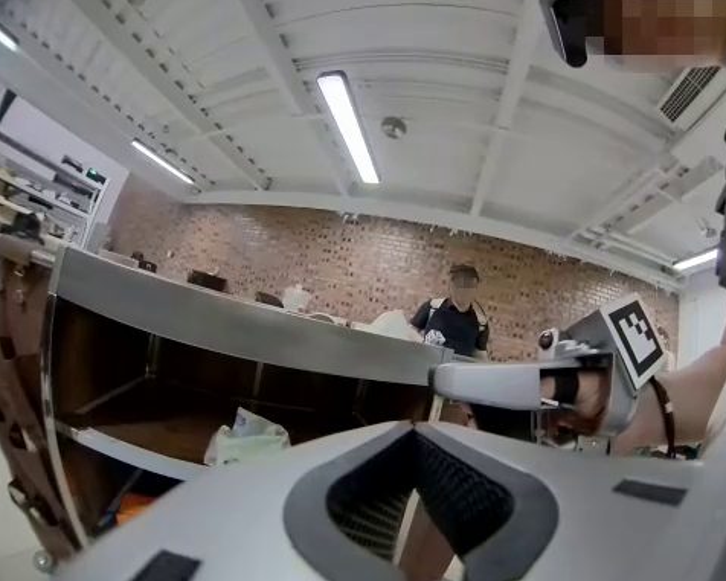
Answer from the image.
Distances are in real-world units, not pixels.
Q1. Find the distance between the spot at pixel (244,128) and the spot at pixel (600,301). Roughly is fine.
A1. about 4.7 m

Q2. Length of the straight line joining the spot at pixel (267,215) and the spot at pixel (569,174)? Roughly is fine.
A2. about 3.6 m

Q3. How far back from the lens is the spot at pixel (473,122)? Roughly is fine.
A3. about 1.5 m

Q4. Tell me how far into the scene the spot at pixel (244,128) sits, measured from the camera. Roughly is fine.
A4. about 2.3 m

